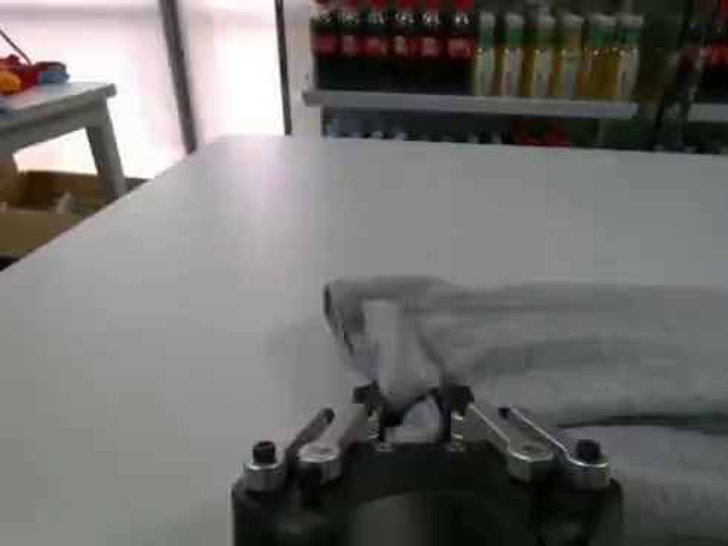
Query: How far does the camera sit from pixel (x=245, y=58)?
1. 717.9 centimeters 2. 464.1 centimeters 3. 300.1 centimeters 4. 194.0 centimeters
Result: 4. 194.0 centimeters
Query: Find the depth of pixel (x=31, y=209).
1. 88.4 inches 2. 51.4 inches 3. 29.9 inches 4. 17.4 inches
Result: 1. 88.4 inches
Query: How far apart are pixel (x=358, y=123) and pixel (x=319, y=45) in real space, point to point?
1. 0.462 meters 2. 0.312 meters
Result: 2. 0.312 meters
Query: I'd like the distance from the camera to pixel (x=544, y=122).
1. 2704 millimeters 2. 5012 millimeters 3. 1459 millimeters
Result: 3. 1459 millimeters
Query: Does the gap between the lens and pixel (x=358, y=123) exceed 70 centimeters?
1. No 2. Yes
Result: 2. Yes
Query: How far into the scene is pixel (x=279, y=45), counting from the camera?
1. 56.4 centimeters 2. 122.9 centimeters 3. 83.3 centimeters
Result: 2. 122.9 centimeters
